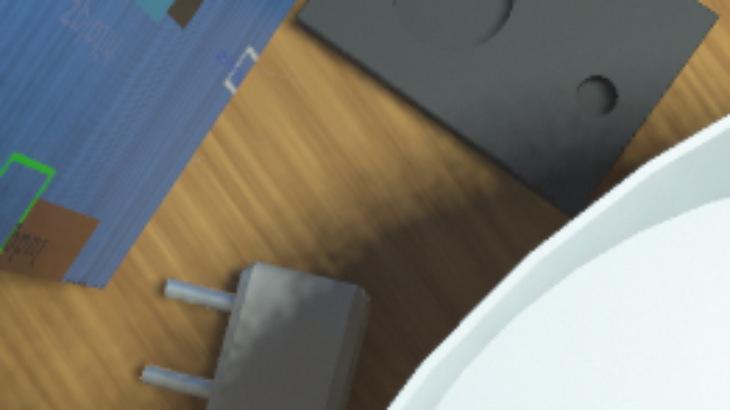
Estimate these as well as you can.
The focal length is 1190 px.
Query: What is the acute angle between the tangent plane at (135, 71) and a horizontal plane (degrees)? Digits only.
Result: 90
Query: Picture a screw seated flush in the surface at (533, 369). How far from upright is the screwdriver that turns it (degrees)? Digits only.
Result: 0
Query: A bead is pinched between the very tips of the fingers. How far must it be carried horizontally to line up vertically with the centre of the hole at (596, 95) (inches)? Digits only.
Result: 3.1
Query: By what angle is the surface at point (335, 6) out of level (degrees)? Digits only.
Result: 0
